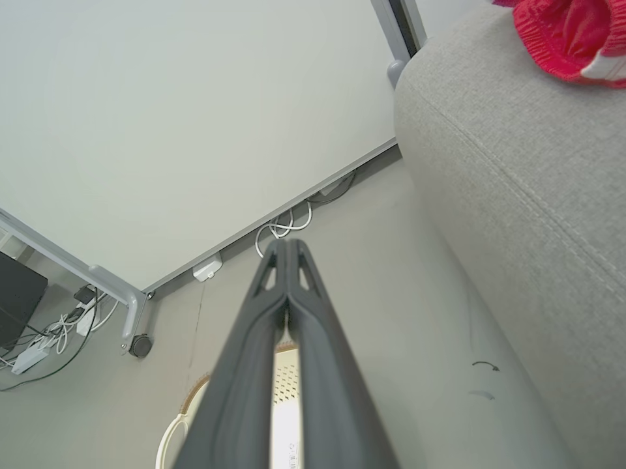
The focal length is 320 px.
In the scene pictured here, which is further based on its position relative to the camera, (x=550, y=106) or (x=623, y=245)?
(x=550, y=106)

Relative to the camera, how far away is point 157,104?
634 mm

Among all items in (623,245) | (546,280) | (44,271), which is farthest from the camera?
(44,271)

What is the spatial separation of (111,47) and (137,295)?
0.69 meters

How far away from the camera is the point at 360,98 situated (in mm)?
705

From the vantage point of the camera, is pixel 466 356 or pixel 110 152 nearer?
pixel 466 356

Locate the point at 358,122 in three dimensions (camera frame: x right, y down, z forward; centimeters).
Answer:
(10.3, -25.9, 74.0)

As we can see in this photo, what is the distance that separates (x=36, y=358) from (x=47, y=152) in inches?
42.99

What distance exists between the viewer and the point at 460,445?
0.42 m

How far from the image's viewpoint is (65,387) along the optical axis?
3.292 ft

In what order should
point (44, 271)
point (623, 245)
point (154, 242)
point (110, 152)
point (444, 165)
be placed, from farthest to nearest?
point (44, 271) → point (154, 242) → point (110, 152) → point (444, 165) → point (623, 245)

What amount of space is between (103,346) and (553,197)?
4.184 ft

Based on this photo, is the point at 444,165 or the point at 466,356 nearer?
the point at 444,165

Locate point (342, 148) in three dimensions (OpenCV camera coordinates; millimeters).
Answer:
(70, -208, 777)

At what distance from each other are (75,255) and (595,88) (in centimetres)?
107.0

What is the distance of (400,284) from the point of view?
615mm

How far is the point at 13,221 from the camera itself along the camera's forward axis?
2.419 feet

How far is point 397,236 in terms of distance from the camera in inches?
27.25

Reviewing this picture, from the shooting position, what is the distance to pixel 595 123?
0.648ft

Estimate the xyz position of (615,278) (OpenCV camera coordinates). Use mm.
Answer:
(151, 22, 164)

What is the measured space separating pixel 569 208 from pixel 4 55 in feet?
2.80

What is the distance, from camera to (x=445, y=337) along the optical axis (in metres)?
0.52

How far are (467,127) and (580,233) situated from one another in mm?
137
